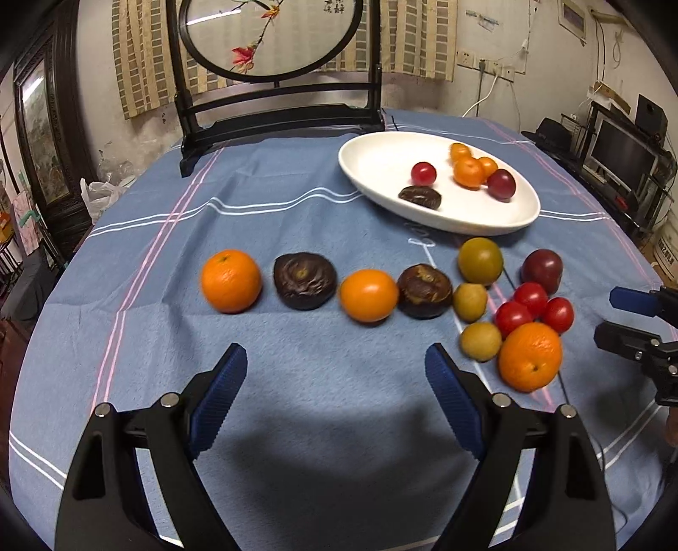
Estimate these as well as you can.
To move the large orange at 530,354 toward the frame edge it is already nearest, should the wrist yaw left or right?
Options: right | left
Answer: left
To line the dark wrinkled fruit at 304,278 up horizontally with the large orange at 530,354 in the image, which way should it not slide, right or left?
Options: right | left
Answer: left
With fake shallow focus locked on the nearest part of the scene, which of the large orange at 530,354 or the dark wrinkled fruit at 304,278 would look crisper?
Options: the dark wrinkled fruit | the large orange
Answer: the large orange
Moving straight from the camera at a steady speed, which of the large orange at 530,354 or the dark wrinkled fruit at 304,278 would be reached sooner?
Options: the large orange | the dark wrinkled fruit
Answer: the large orange
